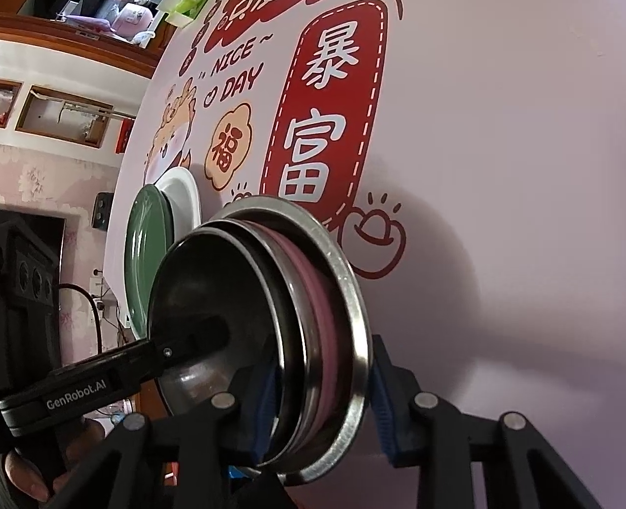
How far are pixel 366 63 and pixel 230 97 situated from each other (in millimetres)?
177

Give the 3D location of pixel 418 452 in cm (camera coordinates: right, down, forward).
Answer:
(2.6, 5.0, 6.1)

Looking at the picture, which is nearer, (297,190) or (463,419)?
(463,419)

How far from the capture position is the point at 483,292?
0.392 feet

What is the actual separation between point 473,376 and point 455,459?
0.079 metres

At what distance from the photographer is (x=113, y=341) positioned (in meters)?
1.661

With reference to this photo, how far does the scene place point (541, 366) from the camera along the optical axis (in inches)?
3.77

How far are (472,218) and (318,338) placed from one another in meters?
0.090

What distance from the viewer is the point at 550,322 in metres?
0.097

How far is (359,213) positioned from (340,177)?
0.029 meters

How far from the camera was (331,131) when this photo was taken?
19.1cm

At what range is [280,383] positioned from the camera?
3.72 inches

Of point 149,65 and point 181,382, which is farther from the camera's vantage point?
point 149,65

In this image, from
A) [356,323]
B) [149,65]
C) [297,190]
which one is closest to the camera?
[356,323]

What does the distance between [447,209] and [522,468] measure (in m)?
0.118

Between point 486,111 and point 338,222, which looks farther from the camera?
point 338,222

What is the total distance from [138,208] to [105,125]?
1672 mm

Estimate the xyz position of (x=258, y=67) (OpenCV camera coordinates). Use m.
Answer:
(-0.058, -0.194, 0.267)

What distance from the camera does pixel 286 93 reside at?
0.750ft

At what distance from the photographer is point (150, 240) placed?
0.310 metres

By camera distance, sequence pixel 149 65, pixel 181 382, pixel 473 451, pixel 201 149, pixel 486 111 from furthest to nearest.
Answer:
1. pixel 149 65
2. pixel 201 149
3. pixel 181 382
4. pixel 486 111
5. pixel 473 451

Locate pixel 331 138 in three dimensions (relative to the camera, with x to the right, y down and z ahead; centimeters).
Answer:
(1.2, -7.6, 18.9)

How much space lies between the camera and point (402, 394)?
8.0 cm
